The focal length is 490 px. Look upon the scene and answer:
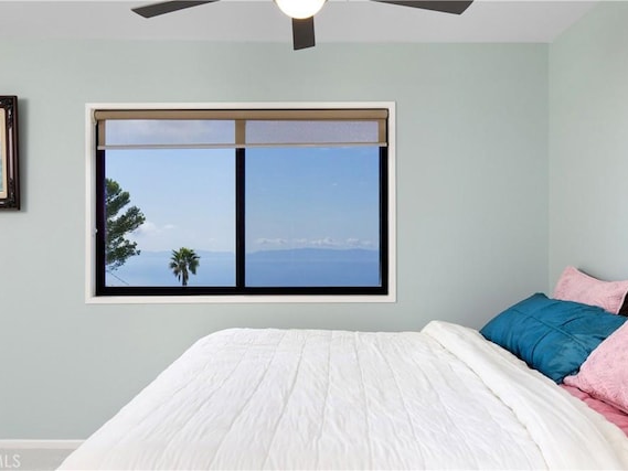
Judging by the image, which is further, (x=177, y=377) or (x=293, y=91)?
(x=293, y=91)

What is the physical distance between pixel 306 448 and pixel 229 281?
1982 mm

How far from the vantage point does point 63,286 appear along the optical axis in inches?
113

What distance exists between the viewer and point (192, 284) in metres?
3.09

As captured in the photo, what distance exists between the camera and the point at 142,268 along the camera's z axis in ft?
10.1

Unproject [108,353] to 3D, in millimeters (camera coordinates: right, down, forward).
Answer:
(-1213, 698, 2858)

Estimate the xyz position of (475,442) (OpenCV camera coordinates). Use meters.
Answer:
(0.39, 0.50, 1.19)

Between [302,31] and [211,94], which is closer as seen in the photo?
[302,31]

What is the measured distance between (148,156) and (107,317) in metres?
1.03

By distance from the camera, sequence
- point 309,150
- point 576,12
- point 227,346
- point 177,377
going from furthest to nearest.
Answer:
point 309,150
point 576,12
point 227,346
point 177,377

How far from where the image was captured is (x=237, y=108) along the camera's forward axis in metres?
2.90

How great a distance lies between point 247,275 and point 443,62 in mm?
1756

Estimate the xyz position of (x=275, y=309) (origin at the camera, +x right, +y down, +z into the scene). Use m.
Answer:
(-0.23, 0.44, 2.91)

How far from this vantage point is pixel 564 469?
1070 millimetres

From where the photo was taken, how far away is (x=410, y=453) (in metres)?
1.15

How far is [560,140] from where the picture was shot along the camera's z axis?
2804 millimetres

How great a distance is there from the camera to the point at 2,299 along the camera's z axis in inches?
112

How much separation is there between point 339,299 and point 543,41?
194cm

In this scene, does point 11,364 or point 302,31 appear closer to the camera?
point 302,31

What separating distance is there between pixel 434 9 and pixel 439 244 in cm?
147

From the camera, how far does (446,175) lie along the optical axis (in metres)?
2.91

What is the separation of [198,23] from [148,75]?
0.46 meters

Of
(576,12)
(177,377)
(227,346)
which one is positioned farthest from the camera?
(576,12)
